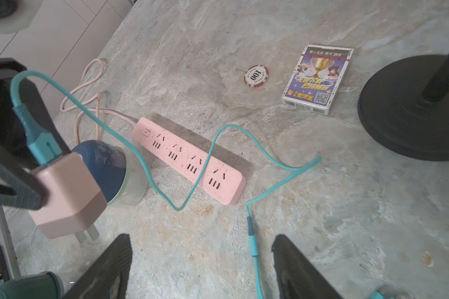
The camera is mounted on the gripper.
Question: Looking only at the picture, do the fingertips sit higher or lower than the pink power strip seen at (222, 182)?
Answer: In the picture, the fingertips appear lower than the pink power strip seen at (222, 182).

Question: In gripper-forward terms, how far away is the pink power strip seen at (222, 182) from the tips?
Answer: Something like 15.4 cm.

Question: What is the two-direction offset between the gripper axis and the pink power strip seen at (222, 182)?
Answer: To center the pink power strip seen at (222, 182) on the tool axis, the gripper moves 2.8 cm to the right and 10.0 cm down.

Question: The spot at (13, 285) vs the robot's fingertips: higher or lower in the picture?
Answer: In the picture, the spot at (13, 285) appears lower than the robot's fingertips.

